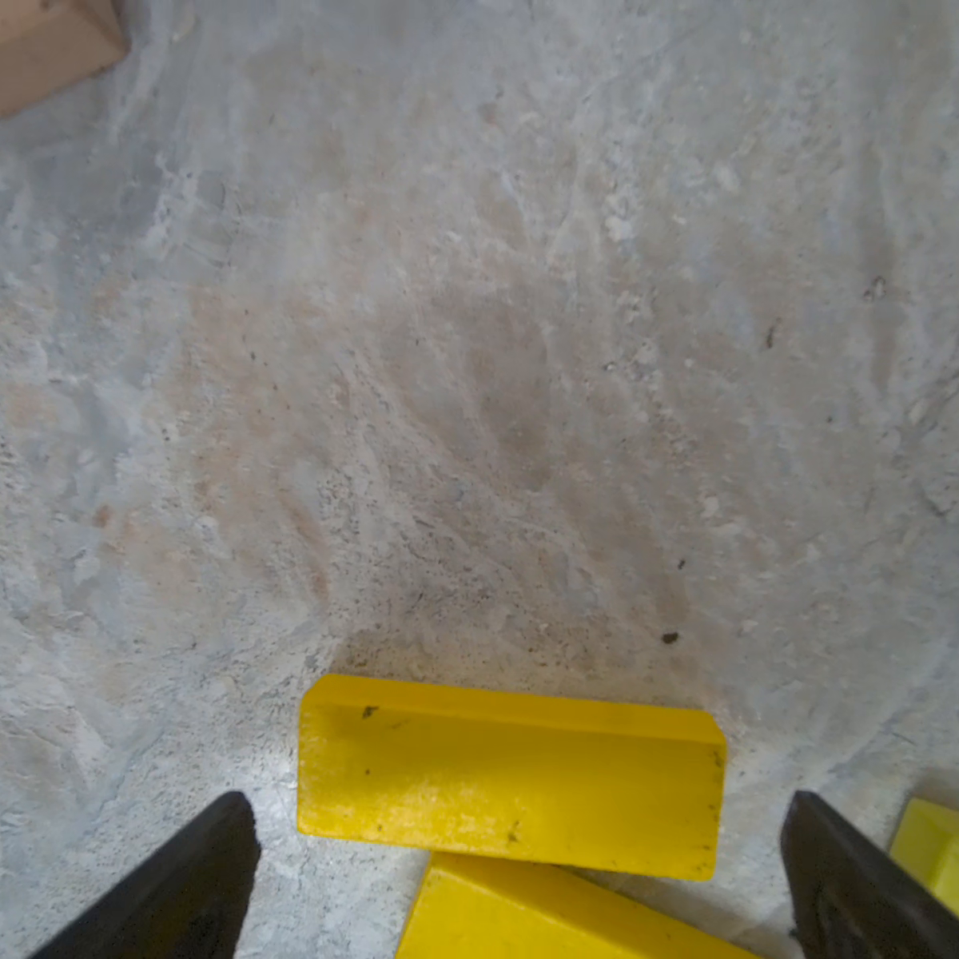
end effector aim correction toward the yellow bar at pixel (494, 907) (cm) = 0.4 to the left and 3.8 down
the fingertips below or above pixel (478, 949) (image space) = above
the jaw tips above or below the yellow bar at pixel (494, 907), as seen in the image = above
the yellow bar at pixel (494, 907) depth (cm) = 11.8
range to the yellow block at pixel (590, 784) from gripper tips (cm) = 2.6
